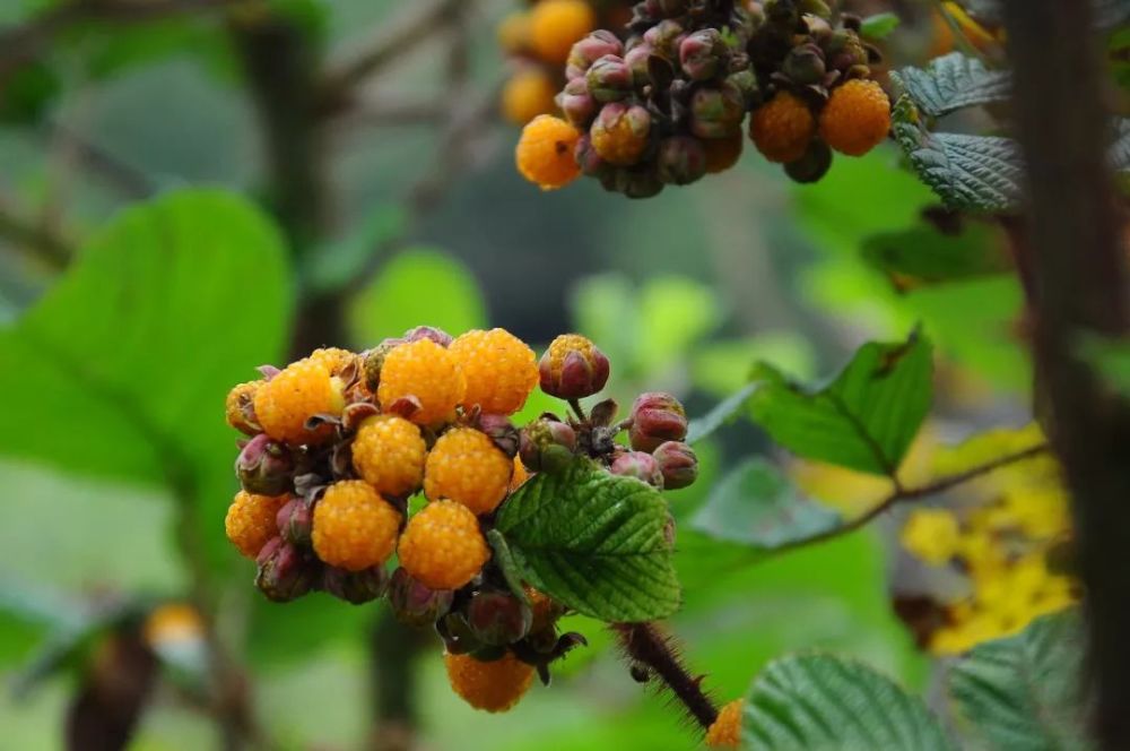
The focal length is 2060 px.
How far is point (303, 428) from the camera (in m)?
0.233
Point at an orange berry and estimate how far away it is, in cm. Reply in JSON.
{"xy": [443, 545], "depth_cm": 22.4}
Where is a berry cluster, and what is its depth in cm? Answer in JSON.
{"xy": [459, 469], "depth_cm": 22.8}
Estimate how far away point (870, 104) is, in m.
0.257
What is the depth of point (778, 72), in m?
0.263
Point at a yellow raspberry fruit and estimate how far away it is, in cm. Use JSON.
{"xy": [354, 526], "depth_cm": 22.6}
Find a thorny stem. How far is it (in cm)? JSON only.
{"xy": [667, 667], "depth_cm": 24.8}
